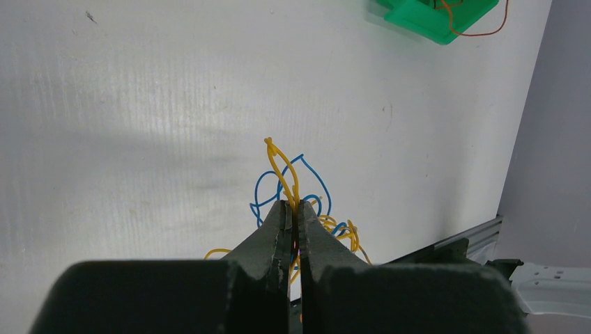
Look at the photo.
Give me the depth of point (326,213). 14.0 inches
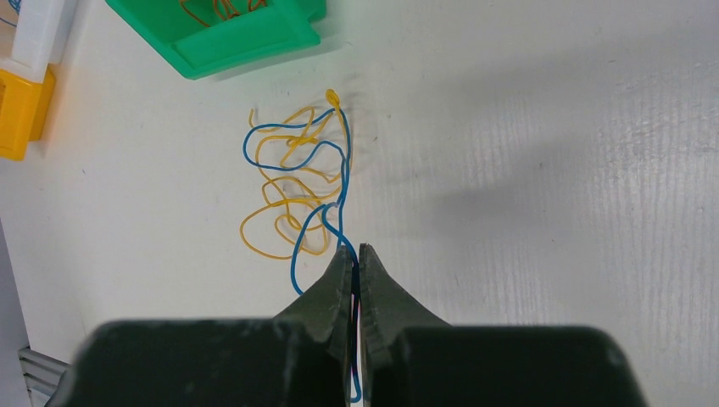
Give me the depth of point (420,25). 8.4 inches
